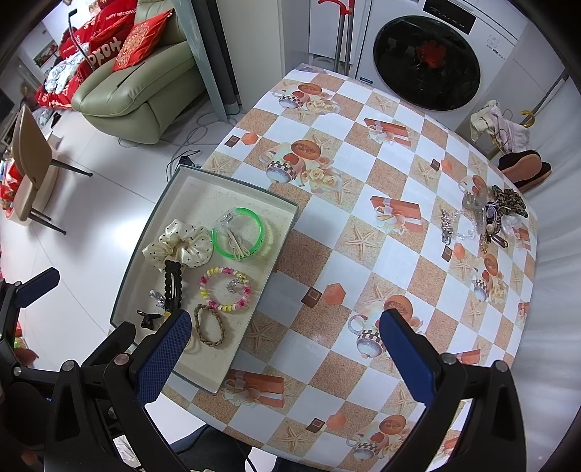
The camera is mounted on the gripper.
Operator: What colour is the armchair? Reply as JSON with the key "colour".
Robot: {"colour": "green"}
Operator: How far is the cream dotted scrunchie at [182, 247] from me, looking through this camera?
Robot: 305 mm
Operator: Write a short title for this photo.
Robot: Accessories sorted on a table
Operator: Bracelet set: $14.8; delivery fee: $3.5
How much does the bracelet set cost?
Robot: $14.8
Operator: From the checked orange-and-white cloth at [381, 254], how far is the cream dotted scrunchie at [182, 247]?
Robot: 299 mm
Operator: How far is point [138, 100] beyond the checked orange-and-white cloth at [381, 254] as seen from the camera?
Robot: 258 mm
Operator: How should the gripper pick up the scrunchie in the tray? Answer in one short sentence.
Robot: Pinch its soft fabric gently and lift it straight up, clear of the bracelets.
